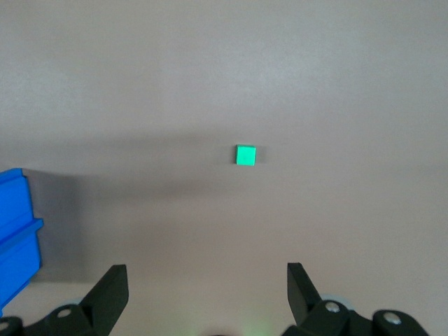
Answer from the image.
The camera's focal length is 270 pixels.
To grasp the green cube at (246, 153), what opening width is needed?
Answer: around 3.8 cm
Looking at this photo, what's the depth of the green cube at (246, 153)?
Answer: around 53.4 cm
